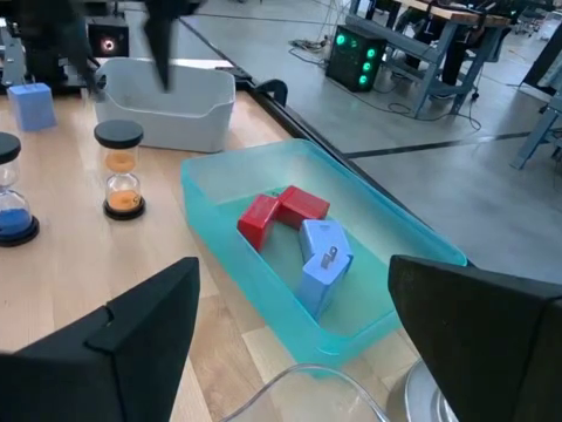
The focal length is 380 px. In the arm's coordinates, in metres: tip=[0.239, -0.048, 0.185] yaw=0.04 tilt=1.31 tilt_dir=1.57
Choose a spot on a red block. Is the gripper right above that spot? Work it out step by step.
Red block: pixel (258, 218)
Where the gripper would land: below the picture
Error right in the picture ≈ 0.006 m
Error up in the picture ≈ 0.228 m
Picture right, in the arm's axes = (cos(yaw), sin(yaw)) = (cos(0.04), sin(0.04)) = (0.999, 0.040)
Picture up, in the arm's axes = (-sin(yaw), cos(yaw)) = (-0.040, 0.999)
Move = error right × picture right + error up × picture up = 0.006 × (0.999, 0.040) + 0.228 × (-0.040, 0.999) = (-0.003, 0.228) m
Target = tip + move = (0.239, -0.048) + (-0.003, 0.228) = (0.236, 0.180) m
Length of the move = √((-0.003)² + 0.228²) = 0.228 m
Lined up (within 0.02 m)? 0.228 ≥ 0.02, so no
